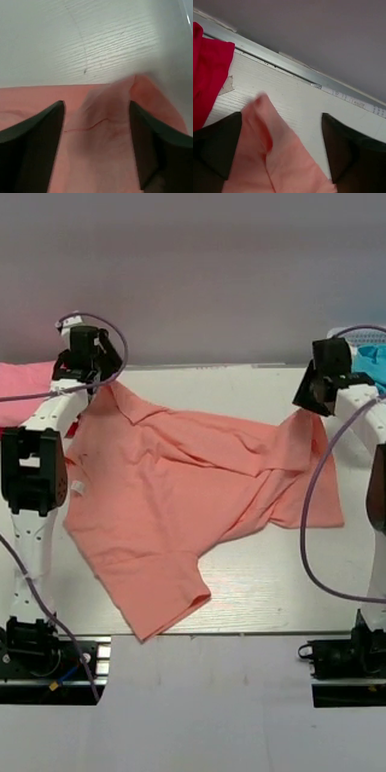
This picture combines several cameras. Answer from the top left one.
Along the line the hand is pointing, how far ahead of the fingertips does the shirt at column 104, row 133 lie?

1.9 centimetres

